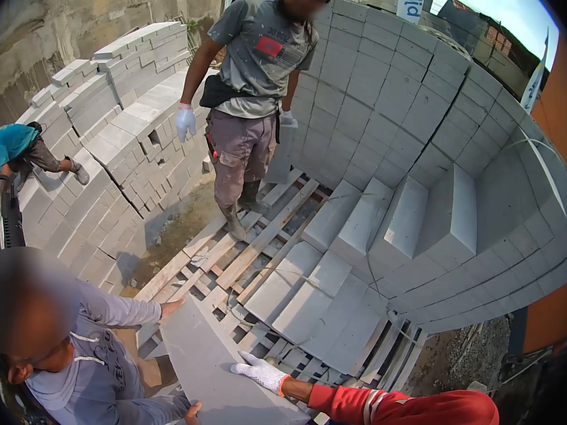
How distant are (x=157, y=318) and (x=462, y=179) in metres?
1.66

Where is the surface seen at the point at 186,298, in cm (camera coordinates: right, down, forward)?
(-35.5, 32.2, 70.3)

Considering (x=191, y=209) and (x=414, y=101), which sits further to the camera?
(x=191, y=209)

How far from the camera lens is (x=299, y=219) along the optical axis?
5.967 ft

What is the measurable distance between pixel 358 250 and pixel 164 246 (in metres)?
2.48

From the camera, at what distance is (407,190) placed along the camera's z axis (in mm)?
1224

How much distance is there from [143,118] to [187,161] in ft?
3.31

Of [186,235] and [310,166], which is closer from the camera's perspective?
[310,166]

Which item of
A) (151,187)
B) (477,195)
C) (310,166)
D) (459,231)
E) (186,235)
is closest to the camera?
(459,231)

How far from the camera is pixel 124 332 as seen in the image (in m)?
0.65

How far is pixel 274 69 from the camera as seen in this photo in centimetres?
74.5

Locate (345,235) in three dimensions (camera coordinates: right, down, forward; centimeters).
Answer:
(36.1, 13.6, 122.8)

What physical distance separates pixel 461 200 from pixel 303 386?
1068 millimetres

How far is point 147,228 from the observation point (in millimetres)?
2452

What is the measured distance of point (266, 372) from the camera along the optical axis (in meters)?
0.39

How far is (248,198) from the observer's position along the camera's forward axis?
1.62 metres

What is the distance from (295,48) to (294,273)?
1248mm

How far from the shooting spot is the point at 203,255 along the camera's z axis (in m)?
1.45

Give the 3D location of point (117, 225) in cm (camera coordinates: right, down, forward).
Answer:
(-182.7, 16.7, 188.7)

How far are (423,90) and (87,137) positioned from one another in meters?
3.00

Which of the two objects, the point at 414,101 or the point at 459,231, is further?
the point at 414,101

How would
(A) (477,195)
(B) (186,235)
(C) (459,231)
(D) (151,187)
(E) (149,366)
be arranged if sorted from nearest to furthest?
(E) (149,366), (C) (459,231), (A) (477,195), (D) (151,187), (B) (186,235)

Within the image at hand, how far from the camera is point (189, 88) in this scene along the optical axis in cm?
75.8
